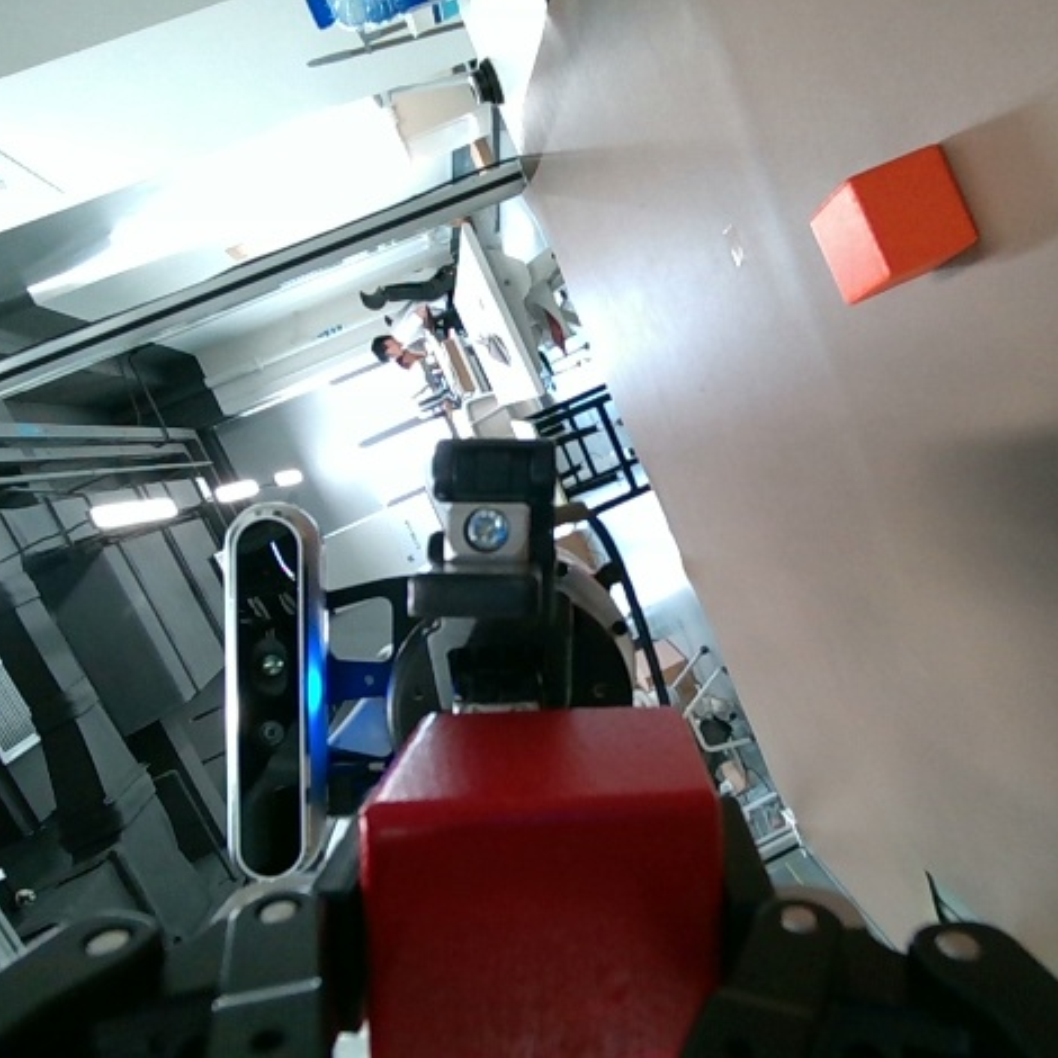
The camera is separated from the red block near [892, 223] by 39 centimetres.
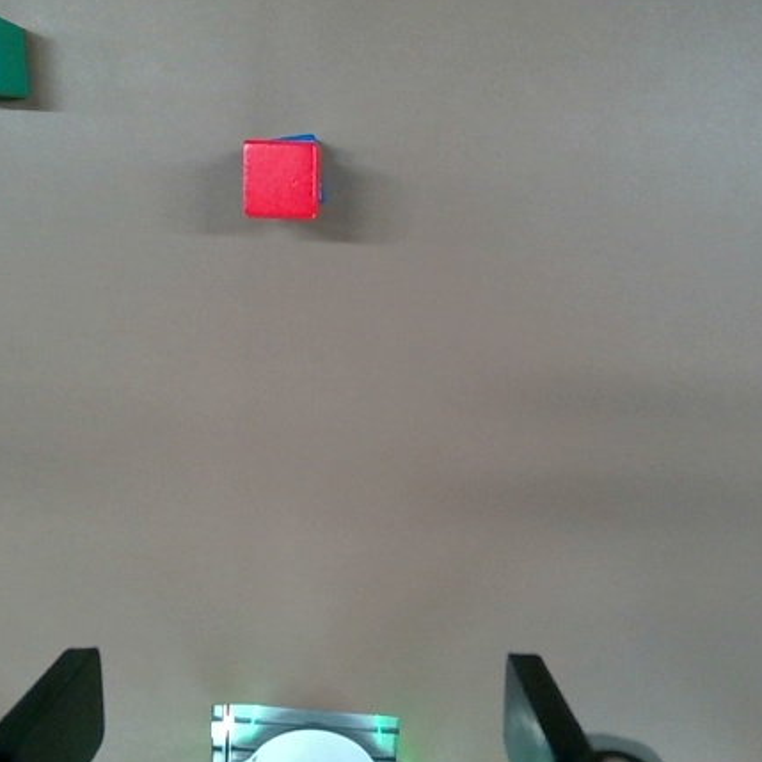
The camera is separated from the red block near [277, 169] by 47 centimetres.
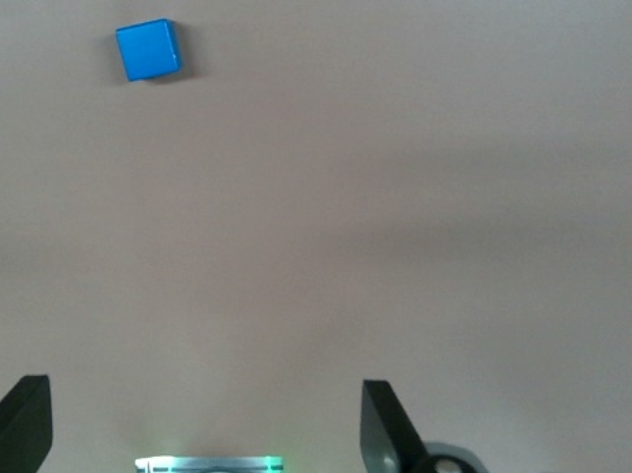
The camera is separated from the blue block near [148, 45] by 49 centimetres.
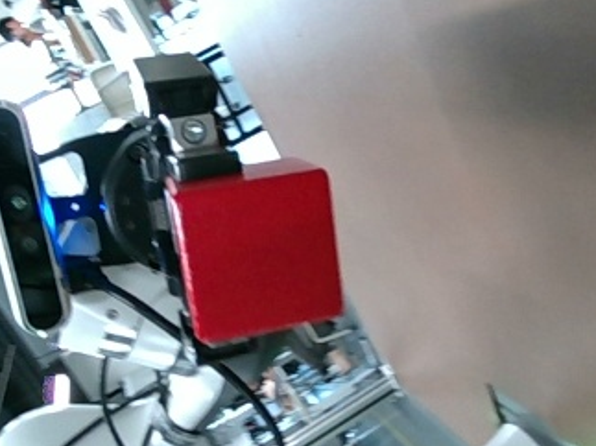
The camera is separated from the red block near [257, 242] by 23 centimetres.
